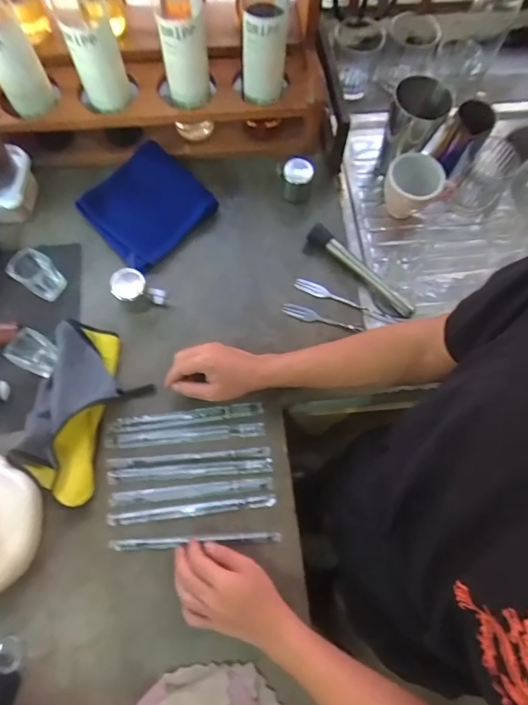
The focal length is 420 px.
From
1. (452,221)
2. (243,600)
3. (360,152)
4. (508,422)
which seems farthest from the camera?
(360,152)

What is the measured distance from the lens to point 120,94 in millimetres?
626

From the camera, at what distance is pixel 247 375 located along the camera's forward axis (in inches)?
21.82

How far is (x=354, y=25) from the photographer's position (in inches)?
29.60

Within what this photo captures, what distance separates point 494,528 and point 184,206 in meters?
0.590

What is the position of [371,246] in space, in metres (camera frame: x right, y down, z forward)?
(0.180, -0.177, 0.703)

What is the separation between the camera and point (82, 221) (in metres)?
0.680

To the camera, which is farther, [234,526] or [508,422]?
[234,526]

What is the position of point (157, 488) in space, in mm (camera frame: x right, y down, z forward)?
(-140, 180, 553)

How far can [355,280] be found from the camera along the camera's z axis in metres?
0.659

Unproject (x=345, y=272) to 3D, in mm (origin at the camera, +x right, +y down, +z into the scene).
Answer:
(128, -126, 659)

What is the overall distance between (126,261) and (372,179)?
44.9 cm

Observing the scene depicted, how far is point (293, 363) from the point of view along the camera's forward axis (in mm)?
549

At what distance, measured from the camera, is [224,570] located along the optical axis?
19.18 inches

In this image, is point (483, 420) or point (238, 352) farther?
point (238, 352)

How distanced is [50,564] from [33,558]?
2.4 centimetres

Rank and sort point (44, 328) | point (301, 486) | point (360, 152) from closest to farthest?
point (44, 328)
point (360, 152)
point (301, 486)

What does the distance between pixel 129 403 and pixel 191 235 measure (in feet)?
0.935

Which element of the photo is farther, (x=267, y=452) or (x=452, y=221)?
(x=452, y=221)

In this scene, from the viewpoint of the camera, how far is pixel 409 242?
0.709 metres

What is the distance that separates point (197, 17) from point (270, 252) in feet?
1.052

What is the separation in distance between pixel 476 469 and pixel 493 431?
0.030 m

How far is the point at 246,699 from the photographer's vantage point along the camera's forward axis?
1.570ft
